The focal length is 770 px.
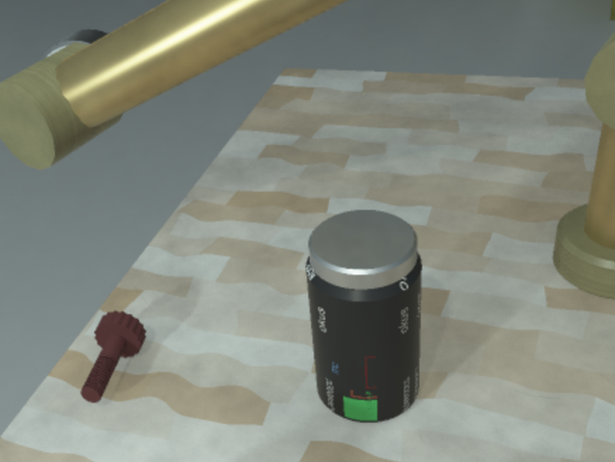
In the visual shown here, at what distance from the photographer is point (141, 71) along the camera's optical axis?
0.52m

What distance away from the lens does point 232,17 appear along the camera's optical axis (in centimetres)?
48.9

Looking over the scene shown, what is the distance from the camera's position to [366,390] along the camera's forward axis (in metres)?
0.50

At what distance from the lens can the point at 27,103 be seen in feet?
1.70

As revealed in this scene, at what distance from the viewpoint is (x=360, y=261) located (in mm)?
454

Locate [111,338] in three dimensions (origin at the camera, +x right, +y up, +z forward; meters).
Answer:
(-0.149, -0.082, 0.570)

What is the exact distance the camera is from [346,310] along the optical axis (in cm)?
46.1

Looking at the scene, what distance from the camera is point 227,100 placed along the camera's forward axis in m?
2.42

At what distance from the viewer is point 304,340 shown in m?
0.59

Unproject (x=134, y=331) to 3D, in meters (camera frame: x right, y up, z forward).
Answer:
(-0.132, -0.077, 0.573)

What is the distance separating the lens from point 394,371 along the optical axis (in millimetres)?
494

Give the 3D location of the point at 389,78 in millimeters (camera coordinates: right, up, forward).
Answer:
(97, 185, 959)
